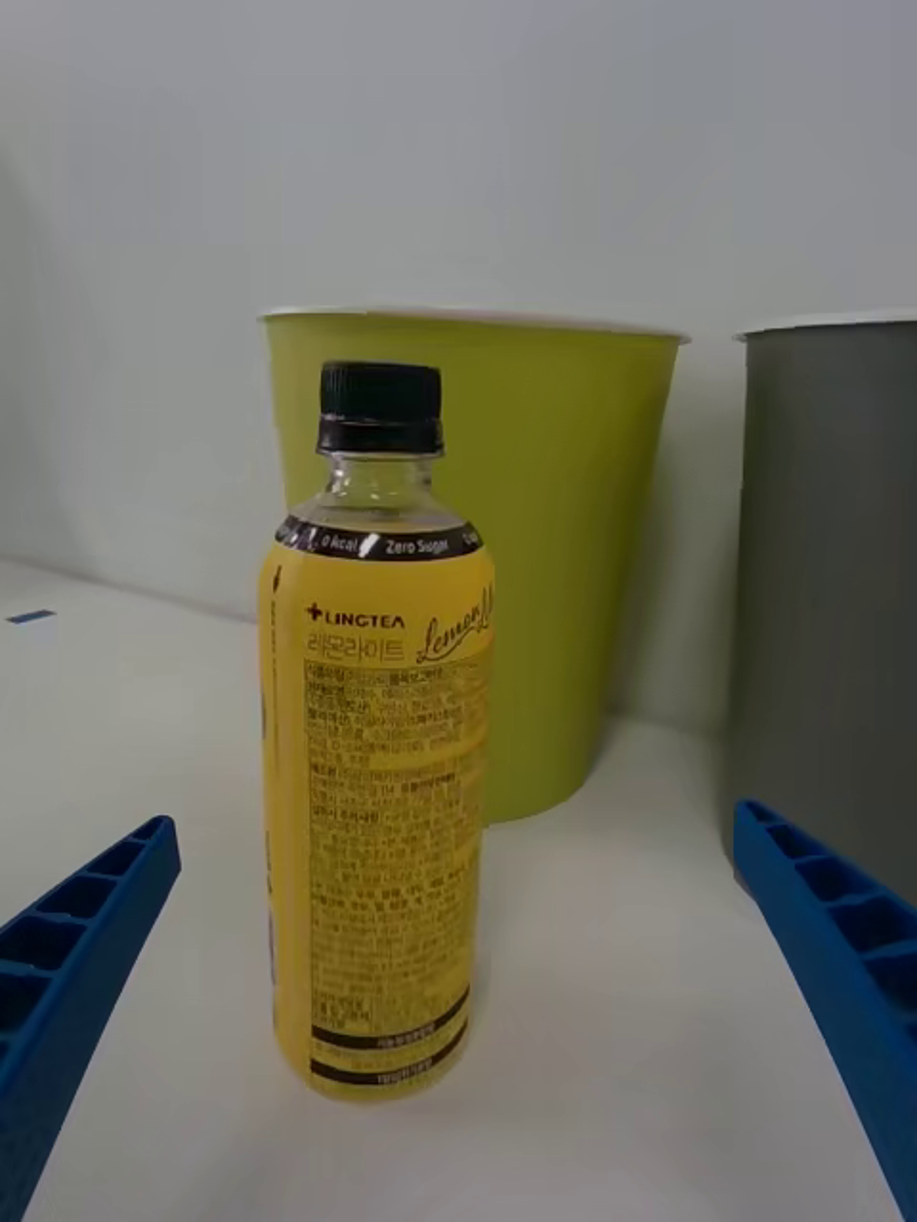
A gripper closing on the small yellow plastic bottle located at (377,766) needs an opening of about 58 millimetres.
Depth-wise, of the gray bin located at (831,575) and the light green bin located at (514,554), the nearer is the gray bin.
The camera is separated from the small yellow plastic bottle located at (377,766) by 181 millimetres.
